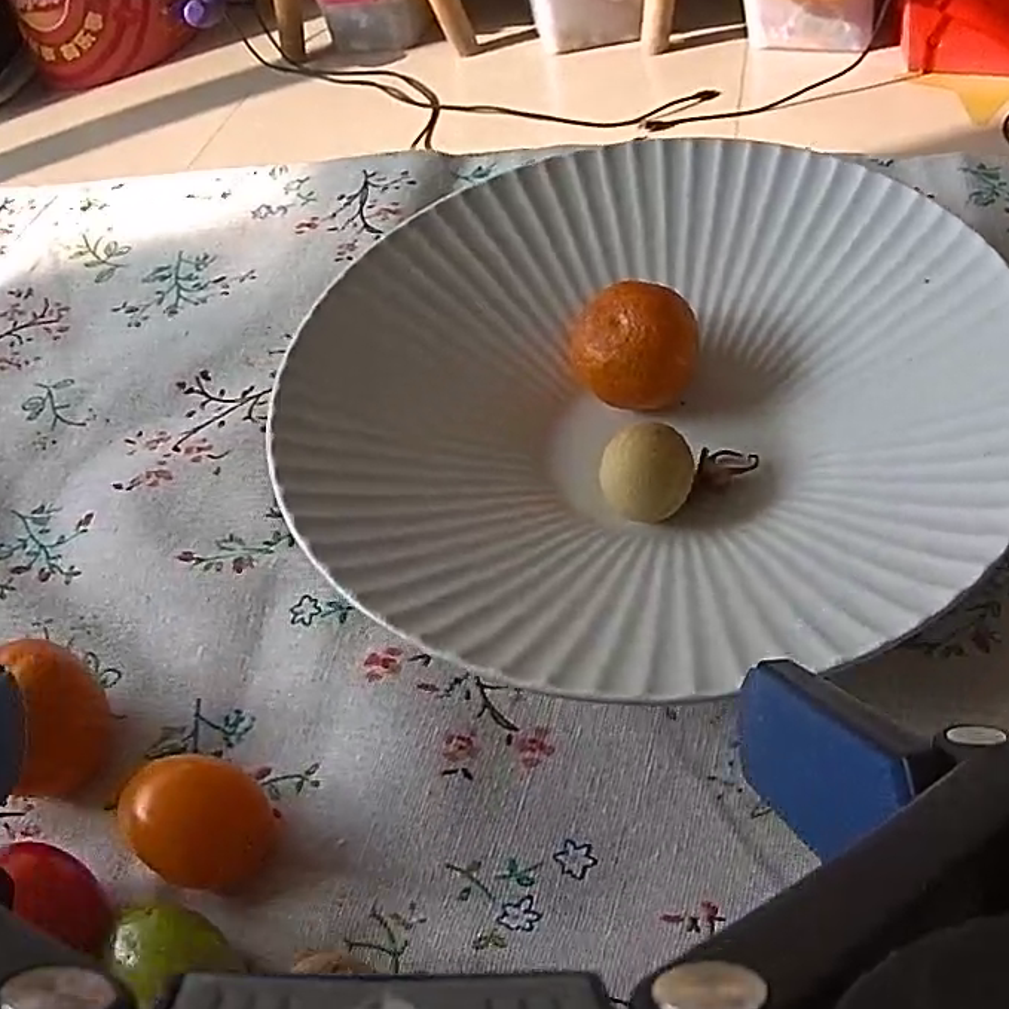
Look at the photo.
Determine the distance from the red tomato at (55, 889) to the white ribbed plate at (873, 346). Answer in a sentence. The distance of the red tomato at (55, 889) from the white ribbed plate at (873, 346) is about 25.7 cm.
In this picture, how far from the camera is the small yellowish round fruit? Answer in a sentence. In camera coordinates, the small yellowish round fruit has a depth of 27.8 cm.
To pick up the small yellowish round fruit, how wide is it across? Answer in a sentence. Measured across, the small yellowish round fruit comes to 2.5 cm.
